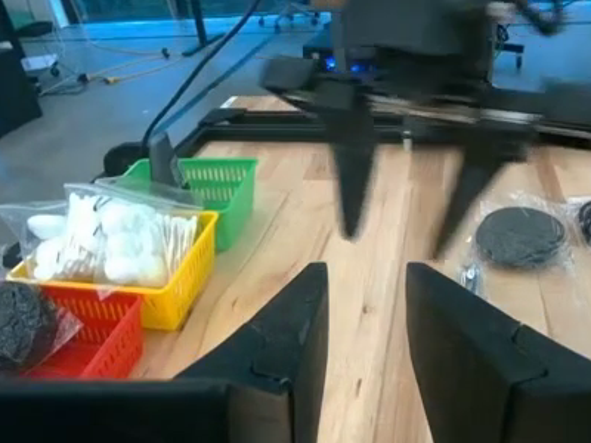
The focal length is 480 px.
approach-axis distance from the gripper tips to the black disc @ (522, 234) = 329 mm.
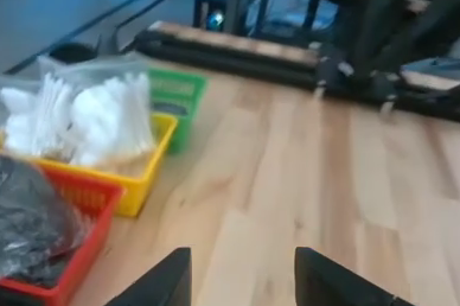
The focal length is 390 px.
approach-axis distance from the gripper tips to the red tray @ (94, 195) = 208 mm.
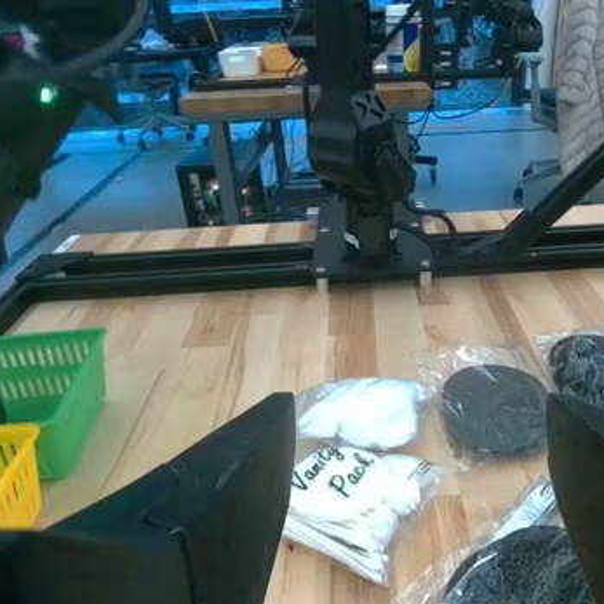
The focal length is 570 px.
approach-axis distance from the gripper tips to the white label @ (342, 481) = 178 mm.
